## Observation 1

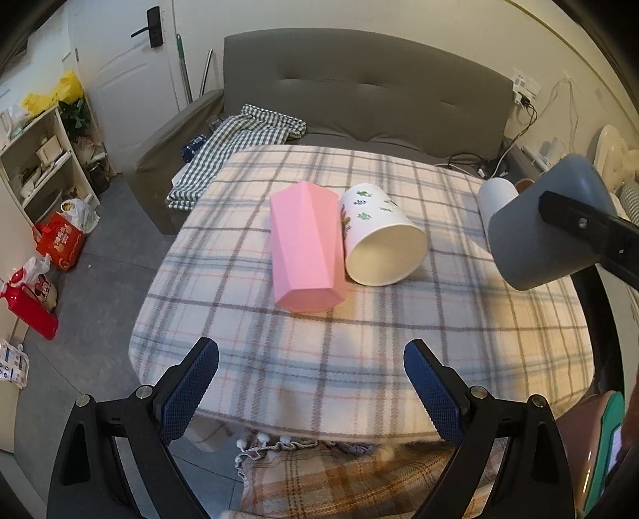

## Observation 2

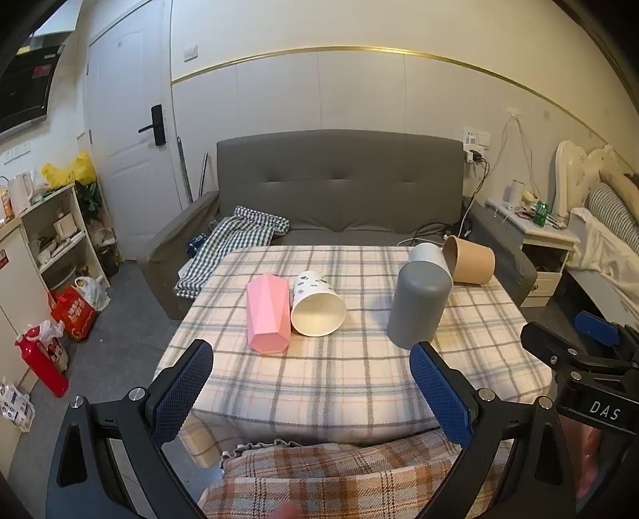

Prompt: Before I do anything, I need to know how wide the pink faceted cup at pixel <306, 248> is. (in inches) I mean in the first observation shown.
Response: 2.2

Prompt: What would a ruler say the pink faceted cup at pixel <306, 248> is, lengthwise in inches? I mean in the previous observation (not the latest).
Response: 4.2

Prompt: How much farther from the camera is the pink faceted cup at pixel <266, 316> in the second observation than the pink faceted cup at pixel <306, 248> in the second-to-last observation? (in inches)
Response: 4.7

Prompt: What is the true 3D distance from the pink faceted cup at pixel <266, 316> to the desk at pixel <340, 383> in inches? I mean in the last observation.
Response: 4.7

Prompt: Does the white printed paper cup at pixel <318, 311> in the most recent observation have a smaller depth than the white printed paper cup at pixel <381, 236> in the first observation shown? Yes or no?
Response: no

